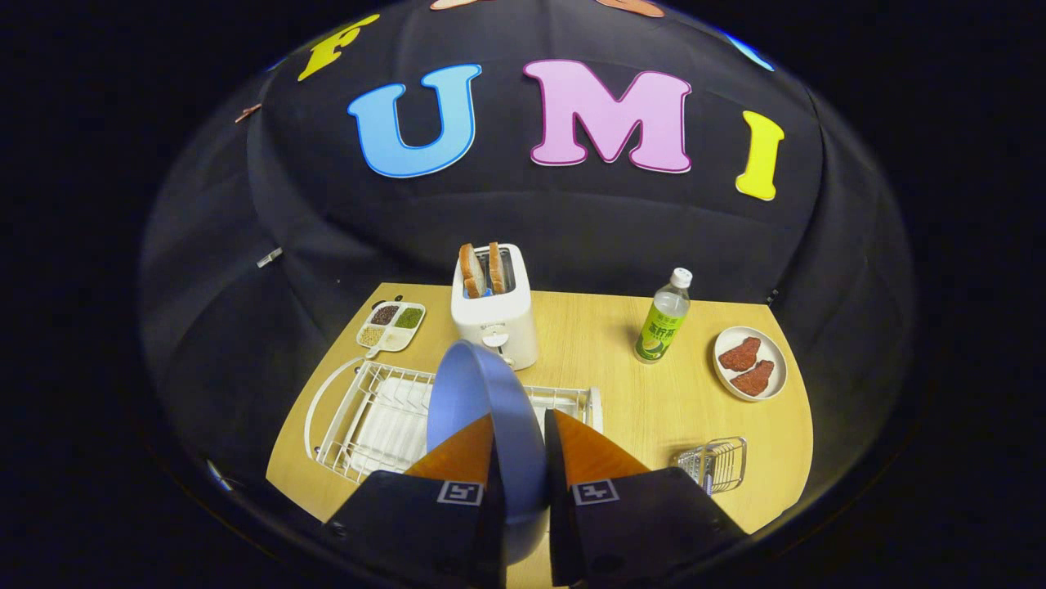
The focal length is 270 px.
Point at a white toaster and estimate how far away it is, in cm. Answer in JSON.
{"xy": [495, 316], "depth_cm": 36.1}
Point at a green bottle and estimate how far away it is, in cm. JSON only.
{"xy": [670, 305], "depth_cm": 36.0}
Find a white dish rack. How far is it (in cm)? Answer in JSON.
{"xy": [376, 430], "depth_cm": 35.6}
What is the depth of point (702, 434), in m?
0.323
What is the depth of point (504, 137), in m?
0.424
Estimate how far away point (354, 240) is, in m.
0.631
